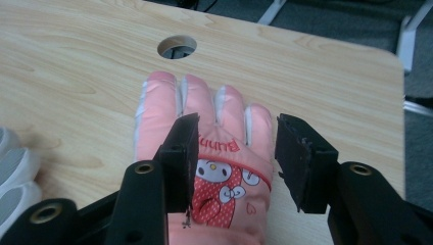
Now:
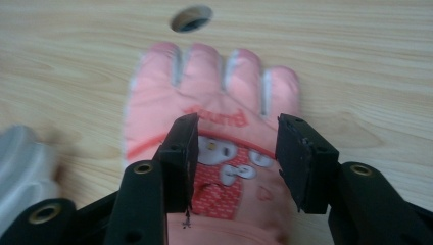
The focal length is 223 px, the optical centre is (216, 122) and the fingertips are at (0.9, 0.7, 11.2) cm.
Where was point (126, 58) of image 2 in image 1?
[112, 73]
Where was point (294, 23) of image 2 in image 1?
[263, 69]
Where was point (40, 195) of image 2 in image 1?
[23, 198]
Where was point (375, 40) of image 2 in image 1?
[320, 94]
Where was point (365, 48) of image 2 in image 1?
[312, 100]
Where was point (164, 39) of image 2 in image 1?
[152, 62]
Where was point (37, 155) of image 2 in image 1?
[22, 159]
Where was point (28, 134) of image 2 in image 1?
[11, 137]
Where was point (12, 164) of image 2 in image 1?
out of view
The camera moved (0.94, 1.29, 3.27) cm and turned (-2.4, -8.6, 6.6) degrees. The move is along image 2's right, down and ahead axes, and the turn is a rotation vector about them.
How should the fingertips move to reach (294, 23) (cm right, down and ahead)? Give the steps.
In image 1: (263, 69)
Lens distortion: small
With the camera's turn undone = (263, 69) rotated by (2.4, 8.6, -6.6) degrees = (293, 49)
Disparity in y = 49 − 23 = 26 px
Pixels from centre = 49 − 122 = -73 px
Depth = (focal length × move down − pixels from centre × move ahead) / disparity = (223 × 1.29 − (-73) × 3.27) / 26 = (287.67 − (-238.71)) / 26 = 526.38 / 26 = 20.2 cm
Right of the camera = (x − centre x) × depth / focal length = (294 − 216) × 20.2 / 223 = 7.1 cm
Down from the camera = (y − centre y) × depth / focal length = (23 − 122) × 20.2 / 223 = -9.0 cm
Offset = (right, down, depth) − fingertips = (7.1, -9.0, 20.2) − (0.9, 0.7, 11.2) = (6.2, -9.7, 9.0) cm
Would closing now pinch that exact spot? no
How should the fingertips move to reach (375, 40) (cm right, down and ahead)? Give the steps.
In image 1: (320, 94)
Lens distortion: small
With the camera's turn undone = (320, 94) rotated by (2.4, 8.6, -6.6) degrees = (360, 67)
Disparity in y = 67 − 40 = 27 px
Pixels from centre = 67 − 122 = -55 px
Depth = (focal length × move down − pixels from centre × move ahead) / disparity = (223 × 1.29 − (-55) × 3.27) / 27 = (287.67 − (-179.85)) / 27 = 467.52 / 27 = 17.3 cm
Right of the camera ≈ 12.5 cm
Down from the camera ≈ -6.4 cm
Offset = (right, down, depth) − fingertips = (12.5, -6.4, 17.3) − (0.9, 0.7, 11.2) = (11.6, -7.1, 6.1) cm
Would closing now pinch that exact spot? no
